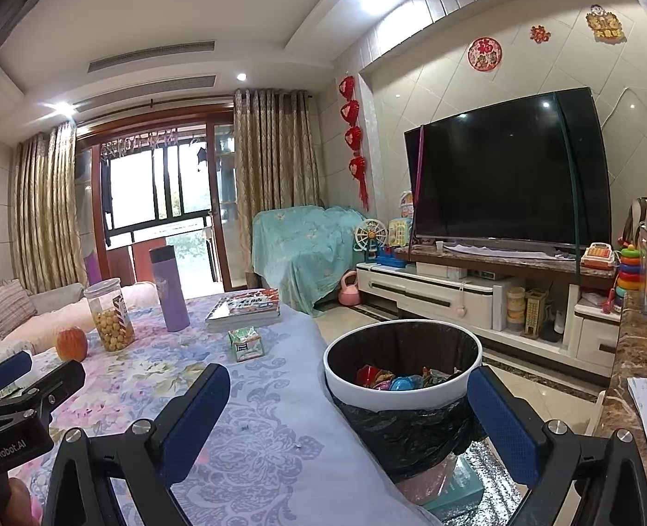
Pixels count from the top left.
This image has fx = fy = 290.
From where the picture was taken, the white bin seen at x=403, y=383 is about 33.2 centimeters away.
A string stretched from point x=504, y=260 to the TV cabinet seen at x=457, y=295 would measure 30.8 centimeters.
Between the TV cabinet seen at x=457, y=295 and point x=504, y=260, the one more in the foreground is point x=504, y=260.
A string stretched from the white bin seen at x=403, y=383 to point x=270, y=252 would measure 216.0 centimeters.
